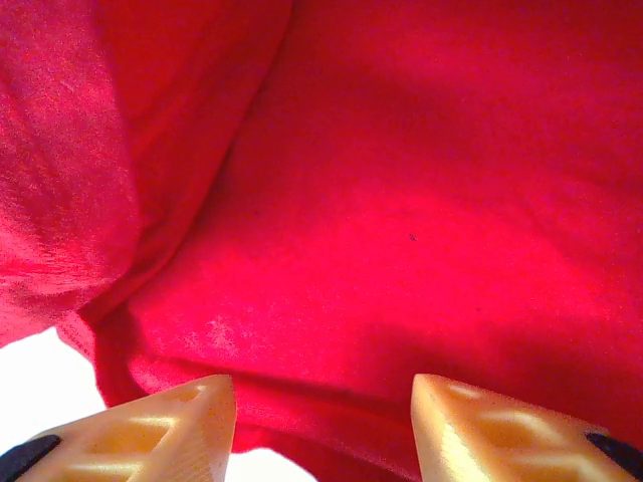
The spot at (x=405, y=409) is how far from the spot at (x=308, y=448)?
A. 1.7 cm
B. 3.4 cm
B
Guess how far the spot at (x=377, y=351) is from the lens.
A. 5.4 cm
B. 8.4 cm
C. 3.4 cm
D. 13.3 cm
D
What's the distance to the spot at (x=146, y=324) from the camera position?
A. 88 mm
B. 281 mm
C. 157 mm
C
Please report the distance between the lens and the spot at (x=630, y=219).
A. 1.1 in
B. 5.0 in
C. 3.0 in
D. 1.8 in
B
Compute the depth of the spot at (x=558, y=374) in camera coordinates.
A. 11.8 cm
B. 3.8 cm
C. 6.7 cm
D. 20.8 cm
A
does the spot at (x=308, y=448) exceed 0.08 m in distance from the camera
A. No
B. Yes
B
